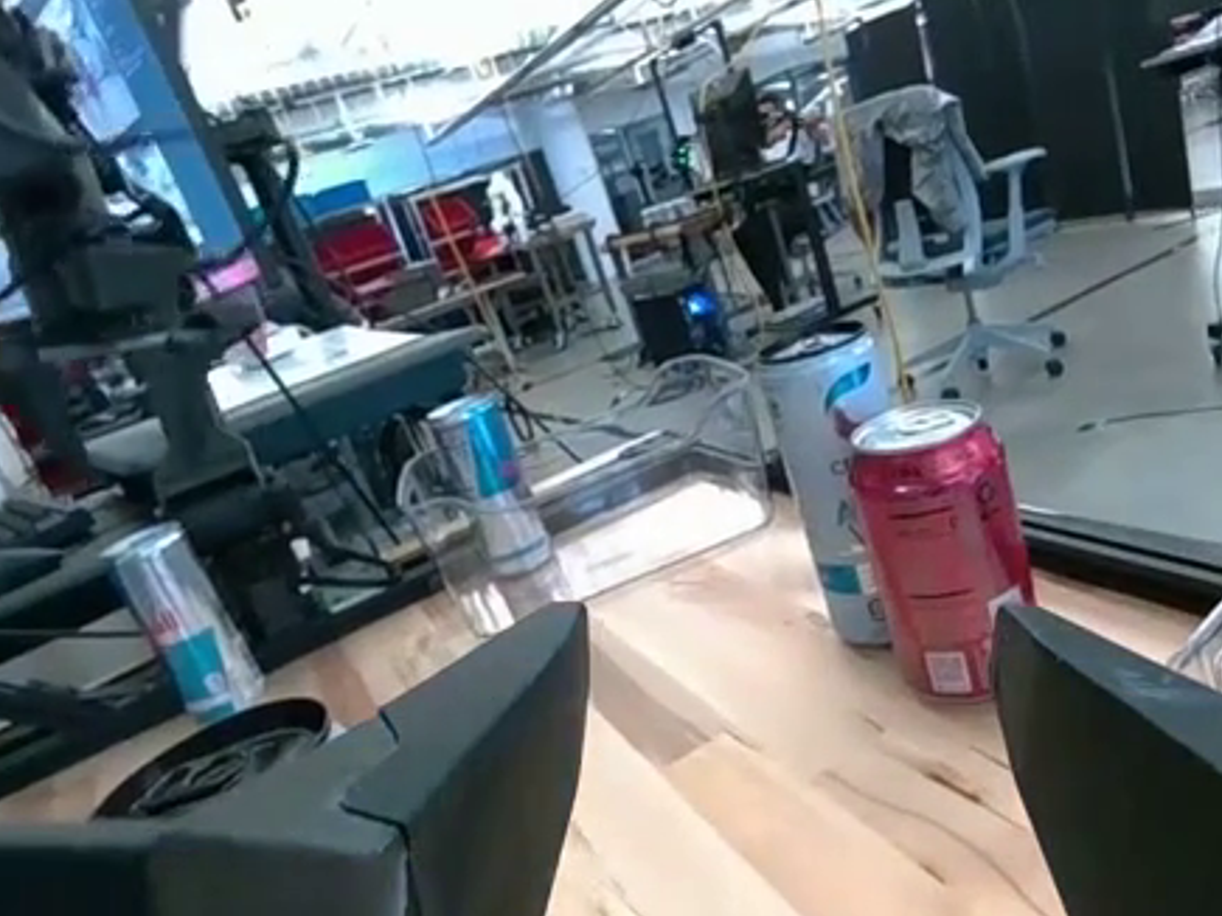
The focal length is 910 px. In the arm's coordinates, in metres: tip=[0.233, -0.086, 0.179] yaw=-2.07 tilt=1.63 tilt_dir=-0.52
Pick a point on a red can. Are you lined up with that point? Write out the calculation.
Red can: at (928, 465)
Spot straight below the gripper: below the picture
Gap right in the picture ≈ 0.059 m
Gap up in the picture ≈ 0.249 m
Picture right, in the arm's axes = (cos(yaw), sin(yaw)) = (cos(-2.07), sin(-2.07)) = (-0.479, -0.878)
Picture up, in the arm's axes = (-sin(yaw), cos(yaw)) = (0.878, -0.479)
Move = gap right × picture right + gap up × picture up = 0.059 × (-0.479, -0.878) + 0.249 × (0.878, -0.479) = (0.190, -0.171) m
Target = tip + move = (0.233, -0.086) + (0.190, -0.171) = (0.423, -0.257) m
Length of the move = √(0.190² + (-0.171)²) = 0.256 m
Lined up (within 0.02 m)? 0.256 ≥ 0.02, so no
